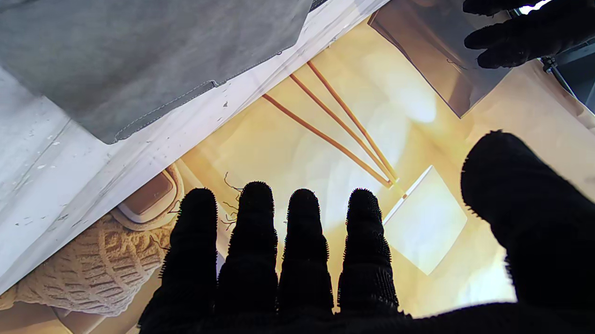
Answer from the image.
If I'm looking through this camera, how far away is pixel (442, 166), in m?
I'd estimate 0.657 metres.
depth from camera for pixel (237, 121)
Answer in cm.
I'd say 56.9 centimetres.
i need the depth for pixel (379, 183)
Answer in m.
Looks like 0.600 metres.
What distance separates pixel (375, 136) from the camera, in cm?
Around 62.6 centimetres.
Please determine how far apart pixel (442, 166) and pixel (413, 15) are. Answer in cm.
Best guess: 47.9 centimetres.
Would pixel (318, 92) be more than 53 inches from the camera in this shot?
No
